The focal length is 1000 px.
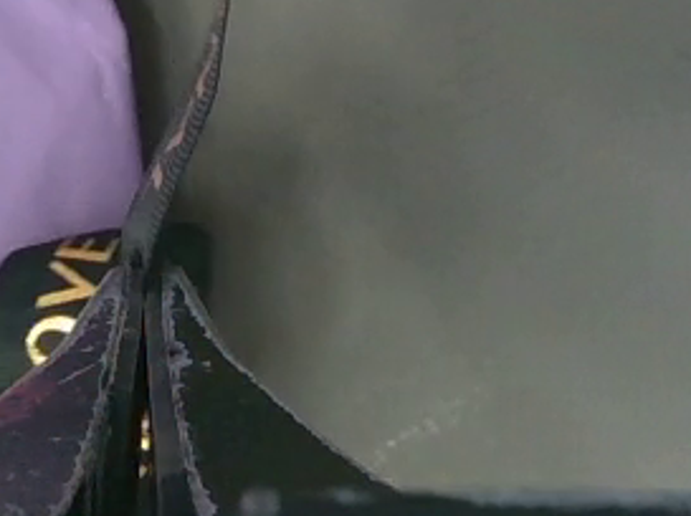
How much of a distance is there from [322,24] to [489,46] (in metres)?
0.034

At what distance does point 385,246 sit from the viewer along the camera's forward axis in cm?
20.5

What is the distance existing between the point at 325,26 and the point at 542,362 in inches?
3.03

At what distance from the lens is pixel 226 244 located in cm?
22.0

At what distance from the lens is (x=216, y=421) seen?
3.53 inches

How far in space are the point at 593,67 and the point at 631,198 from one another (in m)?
0.024

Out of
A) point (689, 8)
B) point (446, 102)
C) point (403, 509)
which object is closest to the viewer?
point (403, 509)

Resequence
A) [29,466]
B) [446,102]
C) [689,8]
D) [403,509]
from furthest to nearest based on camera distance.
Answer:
[446,102] > [689,8] > [29,466] > [403,509]

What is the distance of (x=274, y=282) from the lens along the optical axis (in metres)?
0.218

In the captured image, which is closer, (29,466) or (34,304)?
(29,466)

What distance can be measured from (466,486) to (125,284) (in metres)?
0.104

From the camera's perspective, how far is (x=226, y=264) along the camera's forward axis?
0.221 m

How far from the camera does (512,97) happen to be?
0.615 feet

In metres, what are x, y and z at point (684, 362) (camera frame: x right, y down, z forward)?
(0.058, 0.018, 0.187)

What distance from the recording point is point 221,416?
91 mm

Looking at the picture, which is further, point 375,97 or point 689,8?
point 375,97

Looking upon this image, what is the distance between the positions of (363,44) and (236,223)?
0.049 m

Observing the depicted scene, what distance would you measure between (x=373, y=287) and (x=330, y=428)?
0.112 feet

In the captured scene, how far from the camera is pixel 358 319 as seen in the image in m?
0.212

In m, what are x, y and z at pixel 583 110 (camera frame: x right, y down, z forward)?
(0.041, -0.027, 0.183)

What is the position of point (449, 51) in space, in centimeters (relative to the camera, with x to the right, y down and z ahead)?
(1.9, -3.9, 19.0)

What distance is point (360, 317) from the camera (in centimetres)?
21.1

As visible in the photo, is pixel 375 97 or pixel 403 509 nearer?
pixel 403 509
